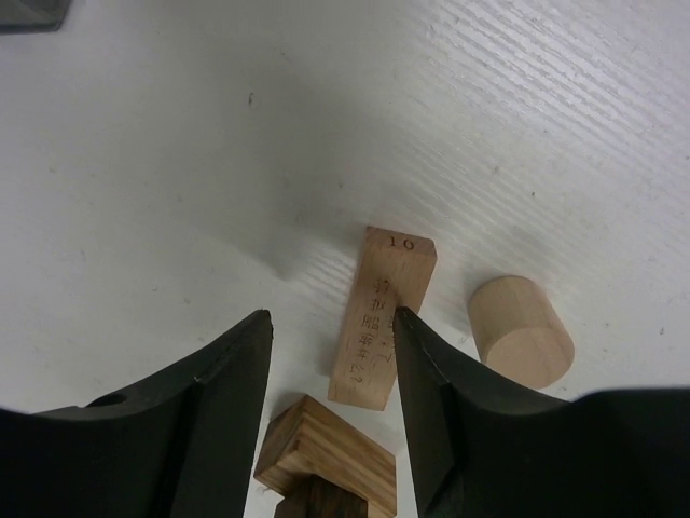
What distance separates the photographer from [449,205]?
14.5cm

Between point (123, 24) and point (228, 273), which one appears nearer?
point (123, 24)

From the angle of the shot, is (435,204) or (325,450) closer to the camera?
(435,204)

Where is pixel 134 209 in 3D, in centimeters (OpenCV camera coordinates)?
(-7.8, -1.9, 15.5)

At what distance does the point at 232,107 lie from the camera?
0.135m

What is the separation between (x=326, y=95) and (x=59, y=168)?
0.099 meters

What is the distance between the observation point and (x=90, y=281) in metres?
0.172

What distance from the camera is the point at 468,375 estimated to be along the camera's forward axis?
86 mm

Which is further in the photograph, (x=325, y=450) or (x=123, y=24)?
(x=325, y=450)

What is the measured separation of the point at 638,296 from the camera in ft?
0.515

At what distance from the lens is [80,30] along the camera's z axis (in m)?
0.127

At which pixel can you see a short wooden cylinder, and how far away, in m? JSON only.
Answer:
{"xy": [521, 329], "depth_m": 0.132}

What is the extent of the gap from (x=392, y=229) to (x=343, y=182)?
0.95 inches

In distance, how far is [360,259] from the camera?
0.150 meters

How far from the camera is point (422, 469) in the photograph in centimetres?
9.3

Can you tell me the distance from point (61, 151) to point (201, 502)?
129mm

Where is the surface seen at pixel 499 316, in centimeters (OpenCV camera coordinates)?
(5.1, 1.8, 14.2)

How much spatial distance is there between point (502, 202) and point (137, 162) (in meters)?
0.126
